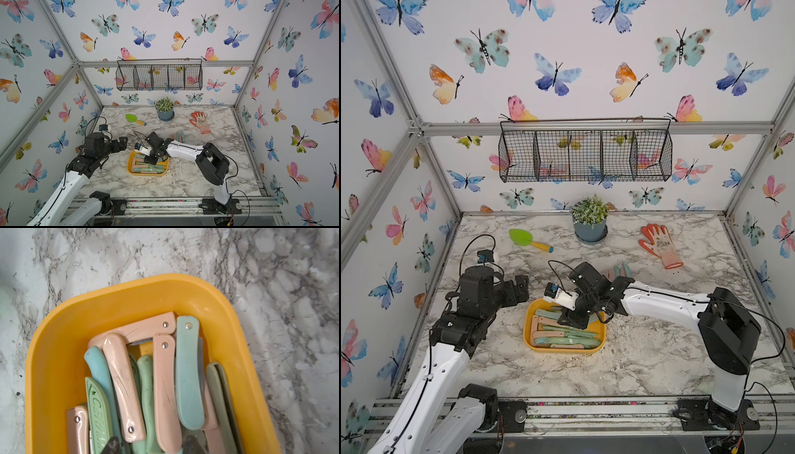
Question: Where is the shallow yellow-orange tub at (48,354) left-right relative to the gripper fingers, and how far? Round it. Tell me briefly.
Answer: Estimate: 3 inches to the left.

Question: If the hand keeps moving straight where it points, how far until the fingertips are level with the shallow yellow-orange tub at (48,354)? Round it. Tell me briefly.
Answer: 3 inches more.

